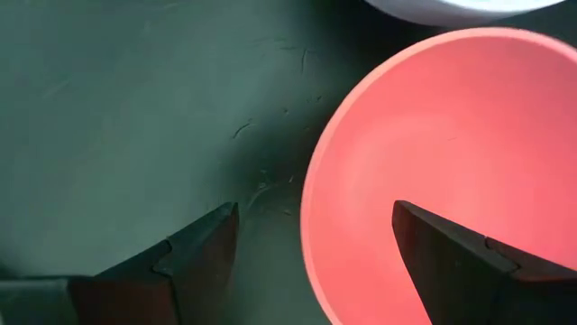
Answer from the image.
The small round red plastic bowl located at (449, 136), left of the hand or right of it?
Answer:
Right.
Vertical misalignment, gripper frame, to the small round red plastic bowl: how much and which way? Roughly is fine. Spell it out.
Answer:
Ten millimetres up.
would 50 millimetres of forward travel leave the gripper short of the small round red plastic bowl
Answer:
Yes.
